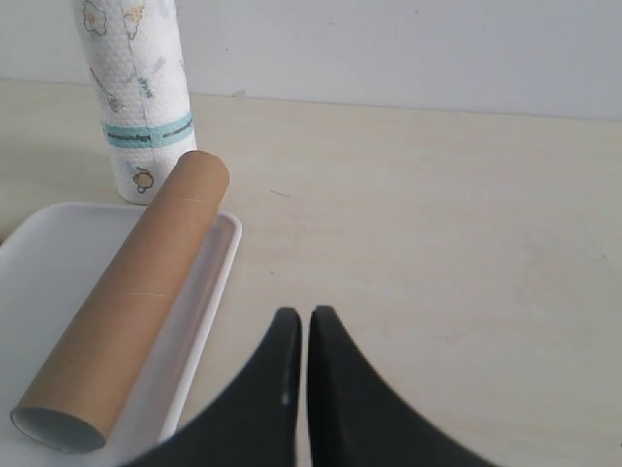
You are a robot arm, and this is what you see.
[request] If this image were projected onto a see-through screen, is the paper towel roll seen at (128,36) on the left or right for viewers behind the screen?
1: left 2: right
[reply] 2
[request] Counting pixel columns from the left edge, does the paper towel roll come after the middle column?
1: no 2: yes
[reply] 1
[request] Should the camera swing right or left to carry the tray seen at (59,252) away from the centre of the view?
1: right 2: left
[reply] 1
